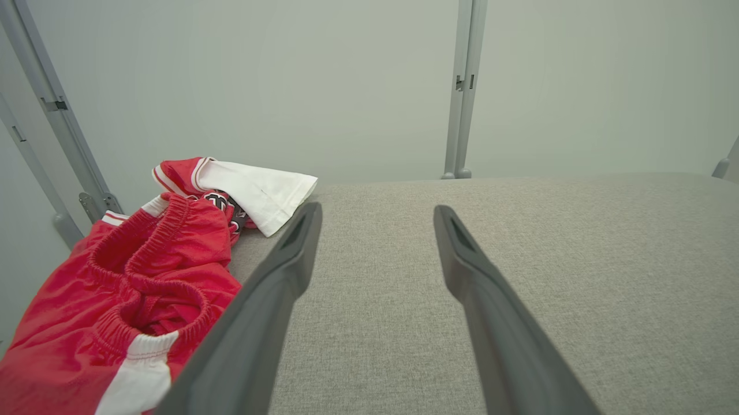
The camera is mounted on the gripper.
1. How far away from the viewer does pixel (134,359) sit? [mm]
roughly 154 mm
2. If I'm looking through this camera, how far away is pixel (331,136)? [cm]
roughly 72.0 cm
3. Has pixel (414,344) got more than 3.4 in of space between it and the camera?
yes
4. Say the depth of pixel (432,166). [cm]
roughly 77.6 cm
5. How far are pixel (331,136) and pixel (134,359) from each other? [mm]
roughly 620 mm
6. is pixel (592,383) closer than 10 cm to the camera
no
